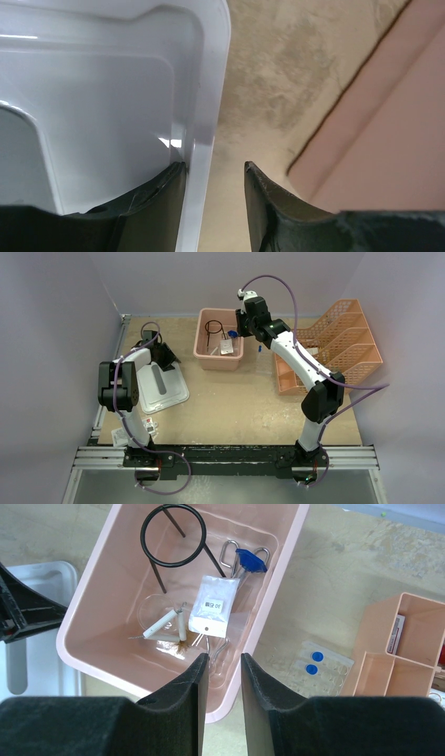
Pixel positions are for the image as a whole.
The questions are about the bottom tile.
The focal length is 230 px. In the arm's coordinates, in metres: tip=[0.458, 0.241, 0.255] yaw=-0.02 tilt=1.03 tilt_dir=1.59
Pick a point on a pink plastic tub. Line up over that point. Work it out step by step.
Pink plastic tub: pixel (94, 609)
Going straight down, the gripper lands at: (235, 660)
Error right in the image ≈ -0.171 m
Error up in the image ≈ 0.063 m
Image right, in the arm's axes = (cos(yaw), sin(yaw)) = (cos(-0.02), sin(-0.02)) = (1.000, -0.020)
Image up, in the arm's axes = (-sin(yaw), cos(yaw)) = (0.020, 1.000)
Move = error right * image right + error up * image up = -0.171 * (1.000, -0.020) + 0.063 * (0.020, 1.000) = (-0.170, 0.066) m
Target = tip + move = (0.458, 0.241) + (-0.170, 0.066) = (0.288, 0.307) m
Distance to move = sqrt((-0.170)^2 + 0.066^2) = 0.182 m
Lined up to begin with (within 0.02 m)? 0.182 >= 0.02, so no
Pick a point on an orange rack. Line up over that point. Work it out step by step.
Orange rack: pixel (375, 635)
Going straight down, the gripper lands at: (235, 660)
Error right in the image ≈ 0.199 m
Error up in the image ≈ 0.035 m
Image right, in the arm's axes = (cos(yaw), sin(yaw)) = (cos(-0.02), sin(-0.02)) = (1.000, -0.020)
Image up, in the arm's axes = (-sin(yaw), cos(yaw)) = (0.020, 1.000)
Move = error right * image right + error up * image up = 0.199 * (1.000, -0.020) + 0.035 * (0.020, 1.000) = (0.200, 0.031) m
Target = tip + move = (0.458, 0.241) + (0.200, 0.031) = (0.658, 0.272) m
Distance to move = sqrt(0.200^2 + 0.031^2) = 0.202 m
Lined up to begin with (within 0.02 m)? 0.202 >= 0.02, so no
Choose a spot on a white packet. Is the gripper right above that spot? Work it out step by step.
White packet: pixel (214, 606)
Going straight down, the gripper lands at: (235, 660)
Error right in the image ≈ -0.029 m
Error up in the image ≈ 0.078 m
Image right, in the arm's axes = (cos(yaw), sin(yaw)) = (cos(-0.02), sin(-0.02)) = (1.000, -0.020)
Image up, in the arm's axes = (-sin(yaw), cos(yaw)) = (0.020, 1.000)
Move = error right * image right + error up * image up = -0.029 * (1.000, -0.020) + 0.078 * (0.020, 1.000) = (-0.027, 0.079) m
Target = tip + move = (0.458, 0.241) + (-0.027, 0.079) = (0.431, 0.320) m
Distance to move = sqrt((-0.027)^2 + 0.079^2) = 0.083 m
Lined up (within 0.02 m)? 0.083 >= 0.02, so no
